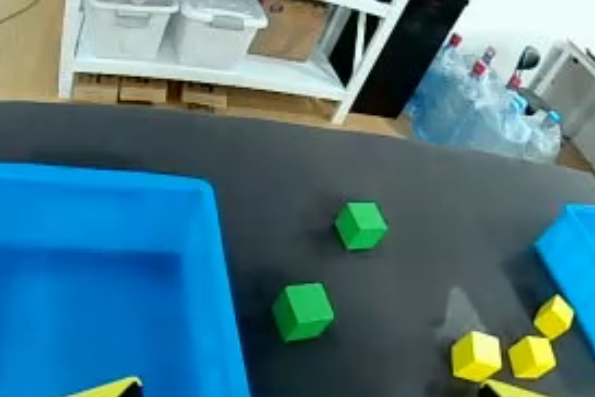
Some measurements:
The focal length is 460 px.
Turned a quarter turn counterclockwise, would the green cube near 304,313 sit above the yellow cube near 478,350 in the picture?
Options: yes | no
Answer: no
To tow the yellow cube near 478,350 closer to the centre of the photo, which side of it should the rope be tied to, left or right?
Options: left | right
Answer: left
